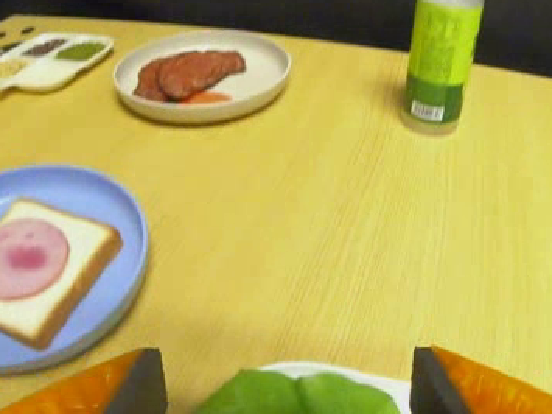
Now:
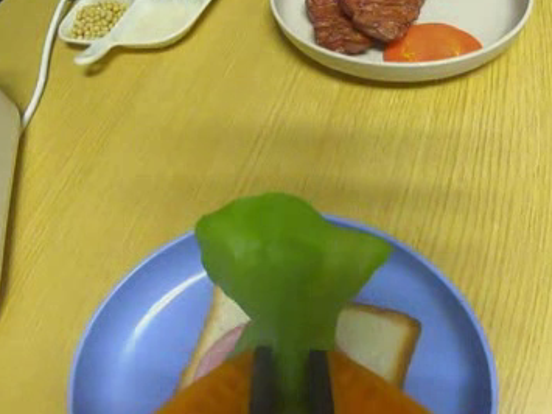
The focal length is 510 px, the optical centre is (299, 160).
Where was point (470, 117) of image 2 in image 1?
[213, 146]
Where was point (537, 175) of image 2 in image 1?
[241, 180]
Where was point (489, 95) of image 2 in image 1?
[233, 135]
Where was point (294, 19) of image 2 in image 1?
[127, 80]
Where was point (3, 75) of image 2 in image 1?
out of view
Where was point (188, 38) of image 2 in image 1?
[62, 88]
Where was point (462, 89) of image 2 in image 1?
[217, 131]
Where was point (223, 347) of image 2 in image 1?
out of view
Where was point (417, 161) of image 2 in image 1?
[165, 166]
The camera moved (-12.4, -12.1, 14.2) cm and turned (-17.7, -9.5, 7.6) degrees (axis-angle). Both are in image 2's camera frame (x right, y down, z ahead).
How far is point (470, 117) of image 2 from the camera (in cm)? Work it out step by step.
Same point in image 1: (213, 146)
Lens distortion: too large to triangulate
Depth by eye: about 31.2 cm
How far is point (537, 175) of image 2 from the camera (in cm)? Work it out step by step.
Same point in image 1: (241, 180)
Lens distortion: too large to triangulate
Depth by eye: about 27.8 cm
